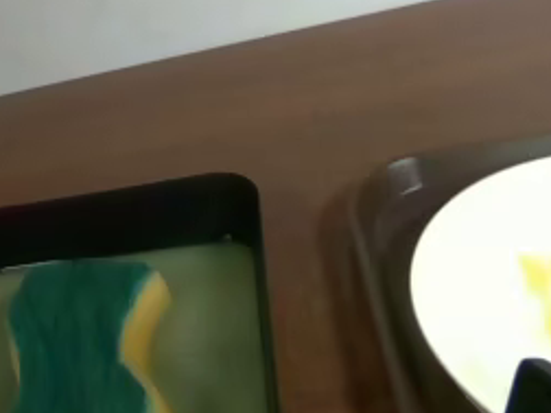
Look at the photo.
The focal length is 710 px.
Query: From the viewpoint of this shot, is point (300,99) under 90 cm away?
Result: yes
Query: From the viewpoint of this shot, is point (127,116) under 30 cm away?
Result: no
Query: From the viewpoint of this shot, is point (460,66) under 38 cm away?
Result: no
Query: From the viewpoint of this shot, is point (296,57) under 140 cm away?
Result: yes
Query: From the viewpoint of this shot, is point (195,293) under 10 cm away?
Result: no
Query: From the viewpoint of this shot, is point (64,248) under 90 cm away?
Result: yes
